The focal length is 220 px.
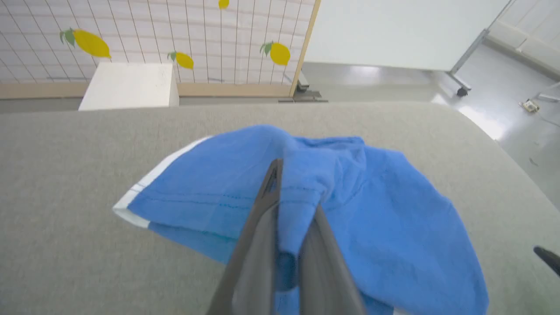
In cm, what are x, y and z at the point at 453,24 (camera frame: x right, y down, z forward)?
(93.1, -66.4, 108.8)

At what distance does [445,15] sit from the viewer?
1.039 meters

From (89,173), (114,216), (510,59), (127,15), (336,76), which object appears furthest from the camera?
(510,59)

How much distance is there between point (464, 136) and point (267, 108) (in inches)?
16.27

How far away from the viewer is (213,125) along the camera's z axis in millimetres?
305

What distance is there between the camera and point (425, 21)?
1040mm

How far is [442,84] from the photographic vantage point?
138.4cm

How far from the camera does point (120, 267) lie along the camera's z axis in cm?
17.5

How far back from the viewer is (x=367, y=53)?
1.109m

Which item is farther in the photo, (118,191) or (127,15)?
(127,15)

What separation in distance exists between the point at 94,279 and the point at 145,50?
2.310 ft

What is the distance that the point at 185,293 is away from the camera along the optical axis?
0.173 meters

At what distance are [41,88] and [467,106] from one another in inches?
81.00

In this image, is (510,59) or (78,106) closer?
(78,106)

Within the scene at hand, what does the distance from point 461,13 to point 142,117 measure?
1.504 meters

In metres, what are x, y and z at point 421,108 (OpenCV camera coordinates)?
(0.321, -0.092, 0.474)

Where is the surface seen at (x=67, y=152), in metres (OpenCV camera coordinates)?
(-0.237, 0.004, 0.232)

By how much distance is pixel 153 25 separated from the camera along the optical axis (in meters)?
0.617

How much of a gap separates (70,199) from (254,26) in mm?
676

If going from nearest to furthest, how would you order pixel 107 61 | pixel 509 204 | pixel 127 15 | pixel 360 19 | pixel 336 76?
pixel 509 204
pixel 127 15
pixel 107 61
pixel 360 19
pixel 336 76

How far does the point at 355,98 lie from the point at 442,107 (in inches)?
23.31

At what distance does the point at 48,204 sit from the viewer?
7.59 inches
